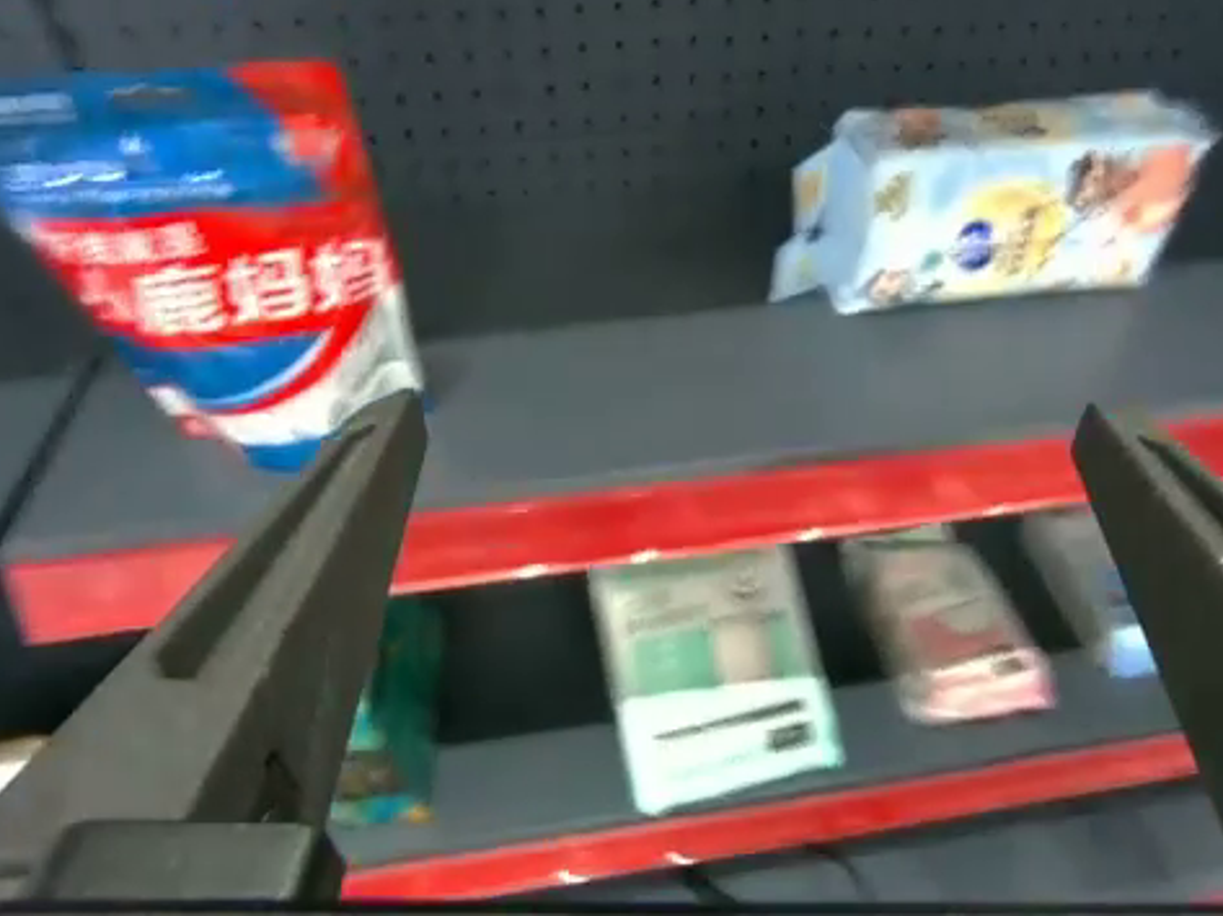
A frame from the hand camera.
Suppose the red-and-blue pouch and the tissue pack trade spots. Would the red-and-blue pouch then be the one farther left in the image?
No.
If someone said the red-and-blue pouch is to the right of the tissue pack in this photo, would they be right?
No.
